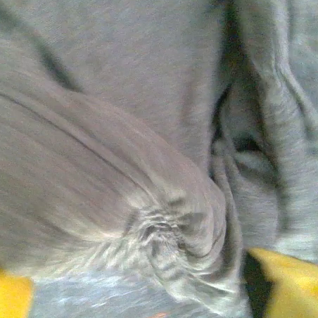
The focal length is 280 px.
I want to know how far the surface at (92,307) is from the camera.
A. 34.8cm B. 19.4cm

B

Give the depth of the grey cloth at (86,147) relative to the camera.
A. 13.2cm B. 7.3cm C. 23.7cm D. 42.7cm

A

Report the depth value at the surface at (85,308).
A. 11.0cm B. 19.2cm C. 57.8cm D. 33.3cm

B

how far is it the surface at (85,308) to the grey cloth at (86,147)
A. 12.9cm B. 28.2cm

A

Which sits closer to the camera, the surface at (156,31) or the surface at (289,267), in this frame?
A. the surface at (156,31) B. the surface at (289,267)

B

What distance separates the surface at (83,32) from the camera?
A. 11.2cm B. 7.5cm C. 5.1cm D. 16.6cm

D

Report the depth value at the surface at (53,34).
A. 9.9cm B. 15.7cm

B

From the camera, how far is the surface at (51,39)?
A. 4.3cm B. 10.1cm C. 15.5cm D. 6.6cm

C

